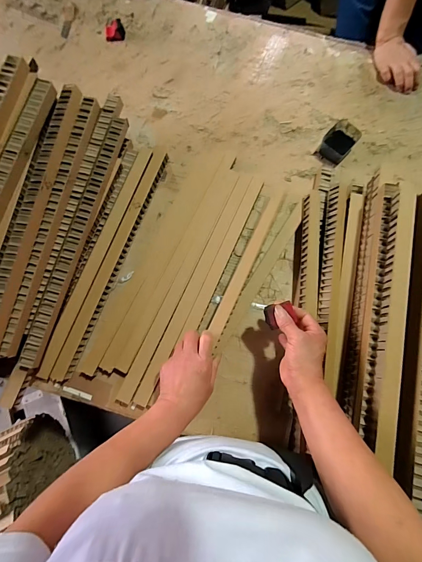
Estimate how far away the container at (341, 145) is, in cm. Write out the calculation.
Opposite edges: (351, 123), (322, 159)
Actual size ~ 10.3 cm
Size in the image = sqrt((351 - 322)**2 + (159 - 123)**2) = 46 px
Focal length ~ 300 px
Distance = focal length * actual size / size in the image = 300 * 10.3 / 46 = 67.2 cm
